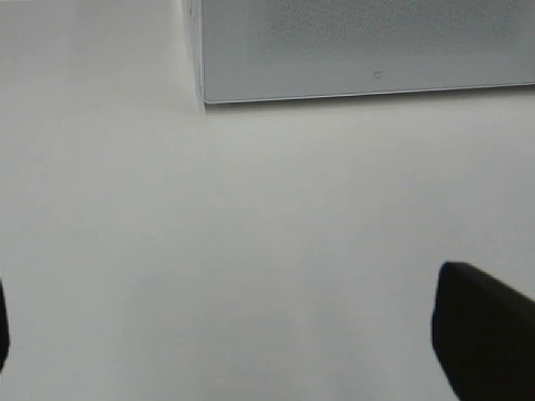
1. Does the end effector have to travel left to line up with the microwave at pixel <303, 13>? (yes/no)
No
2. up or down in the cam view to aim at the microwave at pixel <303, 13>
up
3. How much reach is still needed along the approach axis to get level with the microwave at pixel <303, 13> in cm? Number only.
34.3
